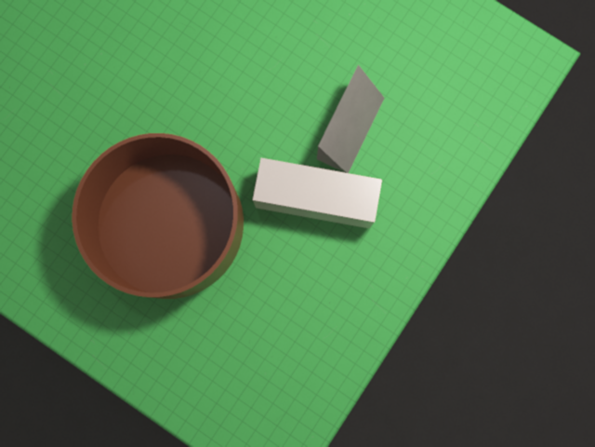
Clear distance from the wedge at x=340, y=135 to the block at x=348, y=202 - 10 mm
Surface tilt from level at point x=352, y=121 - 58 deg
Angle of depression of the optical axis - 82 deg
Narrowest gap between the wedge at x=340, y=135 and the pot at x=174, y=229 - 87 mm
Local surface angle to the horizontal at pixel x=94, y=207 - 90 deg
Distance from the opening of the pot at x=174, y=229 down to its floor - 69 mm
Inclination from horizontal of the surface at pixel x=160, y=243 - 0 deg
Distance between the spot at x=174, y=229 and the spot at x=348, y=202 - 176 mm
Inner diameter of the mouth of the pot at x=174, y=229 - 140 mm
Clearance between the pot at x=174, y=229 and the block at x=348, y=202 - 13 mm
